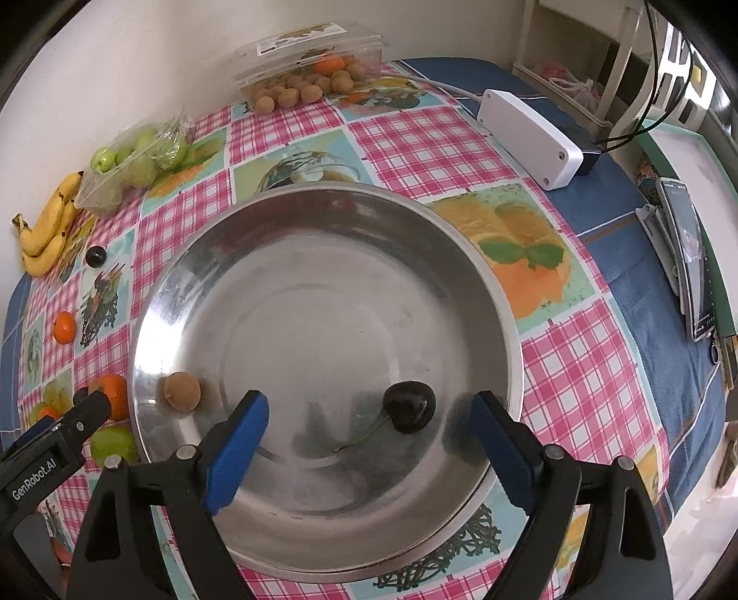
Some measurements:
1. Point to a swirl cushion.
The camera can't see the swirl cushion from here.
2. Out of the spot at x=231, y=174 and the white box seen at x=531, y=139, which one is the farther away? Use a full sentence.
Of the spot at x=231, y=174 and the white box seen at x=531, y=139, the camera is farther from the spot at x=231, y=174.
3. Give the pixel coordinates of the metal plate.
x=323, y=222
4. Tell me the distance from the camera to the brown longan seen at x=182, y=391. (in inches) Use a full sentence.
The photo places the brown longan seen at x=182, y=391 at a depth of 5.6 inches.
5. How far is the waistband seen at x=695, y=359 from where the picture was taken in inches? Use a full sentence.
I can't find the waistband in this picture.
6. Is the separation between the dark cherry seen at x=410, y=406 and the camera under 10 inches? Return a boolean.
true
